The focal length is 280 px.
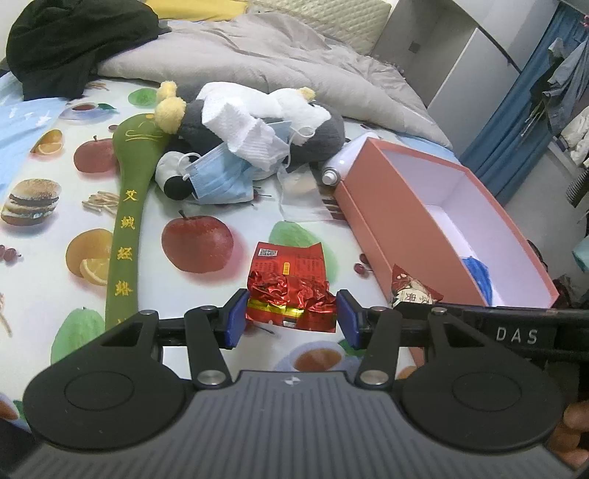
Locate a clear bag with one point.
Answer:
(302, 195)

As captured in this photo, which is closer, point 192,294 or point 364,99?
point 192,294

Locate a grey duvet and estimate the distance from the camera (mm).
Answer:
[294, 66], 634 mm

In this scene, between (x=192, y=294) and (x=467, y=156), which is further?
(x=467, y=156)

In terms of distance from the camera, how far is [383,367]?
62 millimetres

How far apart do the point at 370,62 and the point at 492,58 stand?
1235 mm

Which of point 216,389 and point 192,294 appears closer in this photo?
point 216,389

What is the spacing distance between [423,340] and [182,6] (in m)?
1.779

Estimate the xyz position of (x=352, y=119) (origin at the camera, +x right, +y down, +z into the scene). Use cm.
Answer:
(16.9, -31.8, 73.3)

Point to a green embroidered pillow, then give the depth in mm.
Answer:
(129, 206), 259 mm

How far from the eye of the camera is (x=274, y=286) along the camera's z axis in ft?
0.529

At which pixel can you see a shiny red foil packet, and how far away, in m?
(291, 291), 0.159 m

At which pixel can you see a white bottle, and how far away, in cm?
(342, 165), 44.3 cm

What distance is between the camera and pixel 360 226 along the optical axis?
0.395 meters

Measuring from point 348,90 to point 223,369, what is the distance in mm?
748

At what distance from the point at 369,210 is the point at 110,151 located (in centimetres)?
39.7

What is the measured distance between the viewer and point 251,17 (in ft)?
2.960

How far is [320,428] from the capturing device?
43mm

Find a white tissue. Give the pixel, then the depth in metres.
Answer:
[246,132], 0.308 metres

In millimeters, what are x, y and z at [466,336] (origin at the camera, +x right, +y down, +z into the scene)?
(56, 34, 71)

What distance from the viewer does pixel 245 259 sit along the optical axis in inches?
12.26

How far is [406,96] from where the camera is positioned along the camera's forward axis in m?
1.107

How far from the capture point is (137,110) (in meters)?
0.425
